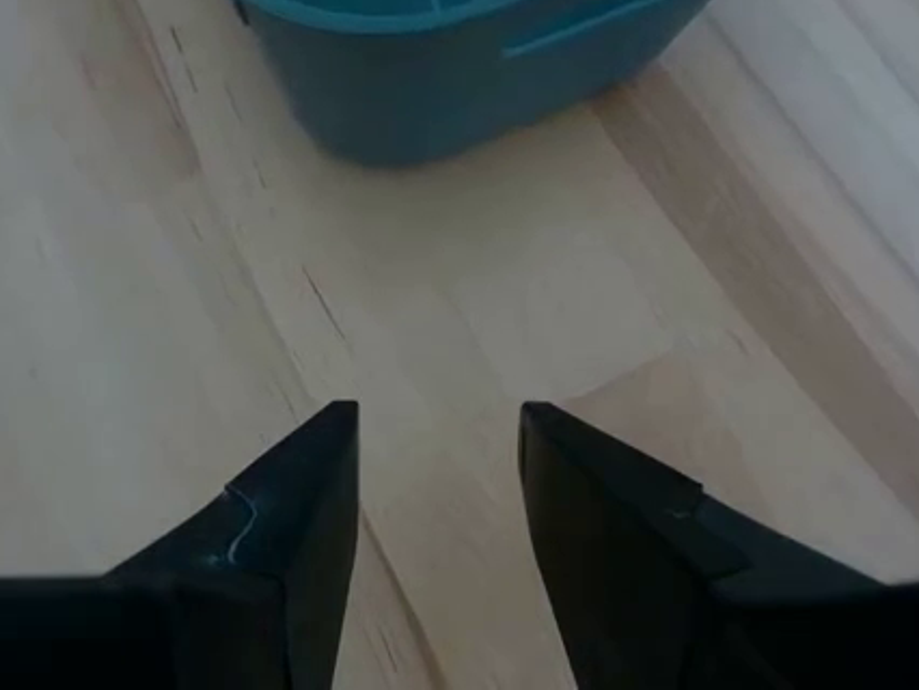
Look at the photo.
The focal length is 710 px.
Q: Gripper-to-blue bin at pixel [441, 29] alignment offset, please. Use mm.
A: 2 to the right, 58 up
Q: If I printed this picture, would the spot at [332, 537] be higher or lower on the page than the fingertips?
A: lower
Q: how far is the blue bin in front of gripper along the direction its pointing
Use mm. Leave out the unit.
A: 38
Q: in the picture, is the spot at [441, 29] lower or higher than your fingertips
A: higher
